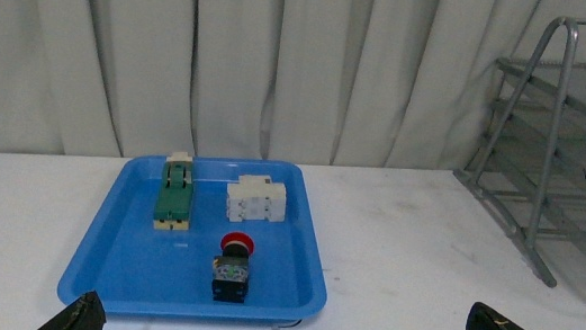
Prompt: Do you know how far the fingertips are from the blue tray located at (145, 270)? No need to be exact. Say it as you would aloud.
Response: forty-two centimetres

